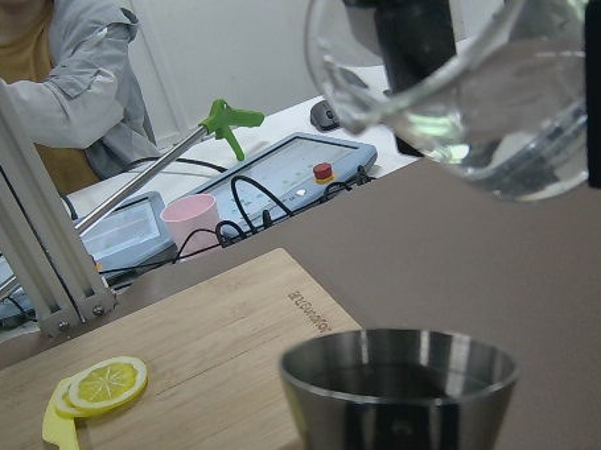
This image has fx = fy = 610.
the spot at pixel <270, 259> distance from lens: 58.9 centimeters
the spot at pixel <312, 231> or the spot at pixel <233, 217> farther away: the spot at pixel <233, 217>
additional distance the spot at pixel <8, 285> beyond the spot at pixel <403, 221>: 19.9 centimeters
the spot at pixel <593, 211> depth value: 54.9 centimeters
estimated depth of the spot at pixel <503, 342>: 43.3 centimeters
